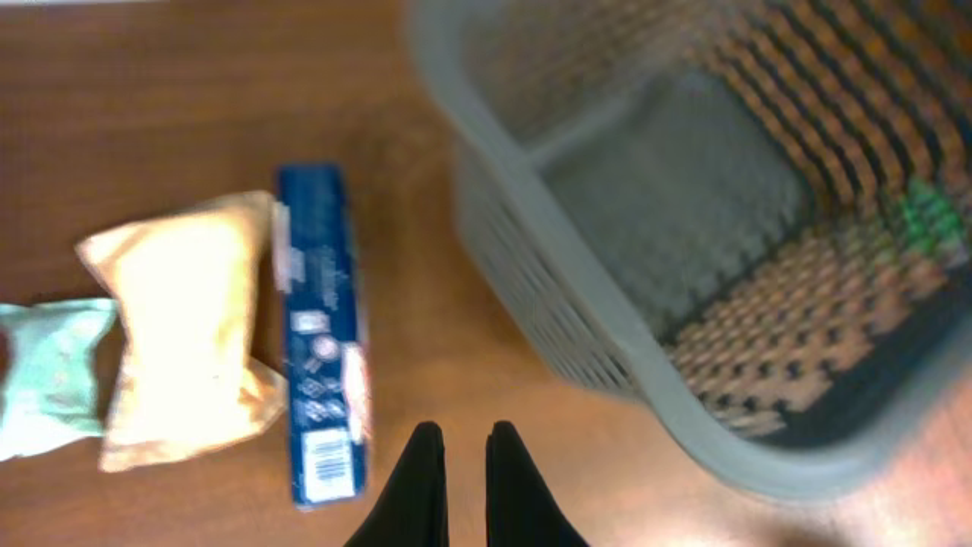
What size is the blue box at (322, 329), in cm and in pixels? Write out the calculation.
Real size ≈ 26.2 cm
Endpoints: (310, 165), (335, 500)
Size in the image = sqrt((335 - 310)^2 + (500 - 165)^2) = 336 px
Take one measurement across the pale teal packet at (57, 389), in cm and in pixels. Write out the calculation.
Real size ≈ 11.5 cm
Endpoints: (57, 303), (57, 447)
Size in the image = 447 - 303 = 144 px
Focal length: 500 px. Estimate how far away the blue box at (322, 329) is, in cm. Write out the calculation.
Depth = focal length * real size / size in the image = 500 * 26.2 / 336 = 39.0 cm
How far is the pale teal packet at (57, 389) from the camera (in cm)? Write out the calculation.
Depth = focal length * real size / size in the image = 500 * 11.5 / 144 = 39.9 cm
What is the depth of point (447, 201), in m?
0.504
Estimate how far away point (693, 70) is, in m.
0.555
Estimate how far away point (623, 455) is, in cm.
46.5
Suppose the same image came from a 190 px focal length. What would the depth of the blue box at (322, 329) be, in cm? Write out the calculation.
Depth = focal length * real size / size in the image = 190 * 26.2 / 336 = 14.8 cm
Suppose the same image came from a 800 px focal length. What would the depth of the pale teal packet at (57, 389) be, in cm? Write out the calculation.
Depth = focal length * real size / size in the image = 800 * 11.5 / 144 = 63.9 cm
